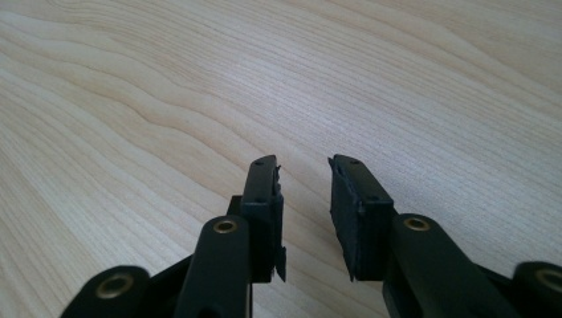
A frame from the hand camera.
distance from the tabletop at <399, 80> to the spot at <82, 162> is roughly 180 mm
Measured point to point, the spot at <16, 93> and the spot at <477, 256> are 283 mm apart.
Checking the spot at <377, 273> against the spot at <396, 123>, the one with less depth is the spot at <377, 273>.
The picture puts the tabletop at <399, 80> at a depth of 148 mm.
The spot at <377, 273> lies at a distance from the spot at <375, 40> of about 130 mm.
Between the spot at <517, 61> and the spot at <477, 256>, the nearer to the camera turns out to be the spot at <477, 256>.
